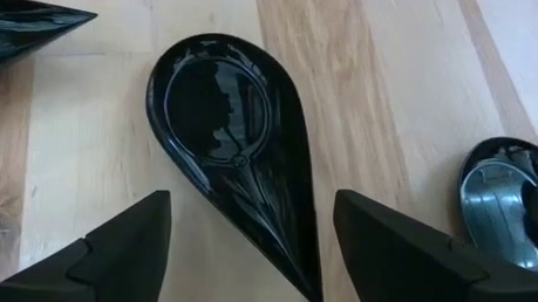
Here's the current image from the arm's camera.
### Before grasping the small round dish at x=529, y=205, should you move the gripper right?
yes

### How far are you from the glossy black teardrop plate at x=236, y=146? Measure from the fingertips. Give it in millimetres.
20 millimetres in a straight line.

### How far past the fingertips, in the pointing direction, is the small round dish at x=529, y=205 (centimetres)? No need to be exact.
Something like 2 centimetres.

